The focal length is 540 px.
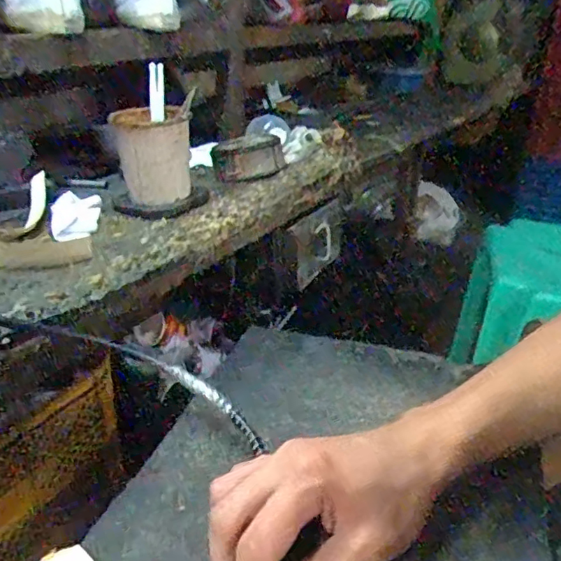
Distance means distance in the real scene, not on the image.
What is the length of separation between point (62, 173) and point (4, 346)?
0.37m

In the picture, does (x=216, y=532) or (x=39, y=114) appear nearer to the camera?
(x=216, y=532)

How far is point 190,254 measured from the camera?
58.8cm

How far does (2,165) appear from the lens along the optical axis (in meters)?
0.68

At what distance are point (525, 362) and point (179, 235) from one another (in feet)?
1.21

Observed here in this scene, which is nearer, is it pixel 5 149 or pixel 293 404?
pixel 293 404

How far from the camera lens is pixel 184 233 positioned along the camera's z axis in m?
0.59

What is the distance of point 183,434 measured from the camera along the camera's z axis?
1.458 feet

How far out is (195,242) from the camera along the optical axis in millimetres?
590

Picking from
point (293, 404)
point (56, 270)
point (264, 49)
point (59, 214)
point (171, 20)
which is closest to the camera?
point (293, 404)

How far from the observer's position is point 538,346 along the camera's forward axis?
14.76 inches

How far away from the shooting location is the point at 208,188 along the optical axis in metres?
0.72

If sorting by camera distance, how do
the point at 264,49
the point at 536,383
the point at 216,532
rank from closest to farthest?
1. the point at 216,532
2. the point at 536,383
3. the point at 264,49

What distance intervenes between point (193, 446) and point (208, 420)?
2.6cm

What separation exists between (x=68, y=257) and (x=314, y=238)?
0.39m

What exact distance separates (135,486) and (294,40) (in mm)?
1181

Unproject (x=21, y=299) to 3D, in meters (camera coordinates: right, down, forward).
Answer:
(-0.232, 0.017, 0.481)

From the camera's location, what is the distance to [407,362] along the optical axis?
505 millimetres

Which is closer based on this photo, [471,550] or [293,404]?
[471,550]

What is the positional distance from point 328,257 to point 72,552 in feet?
1.98

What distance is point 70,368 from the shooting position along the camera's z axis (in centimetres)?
45.4

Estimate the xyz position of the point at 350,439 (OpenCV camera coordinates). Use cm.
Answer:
(4.2, 9.5, 32.5)

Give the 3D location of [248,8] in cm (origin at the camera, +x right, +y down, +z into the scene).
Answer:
(-6.2, -52.8, 103.4)
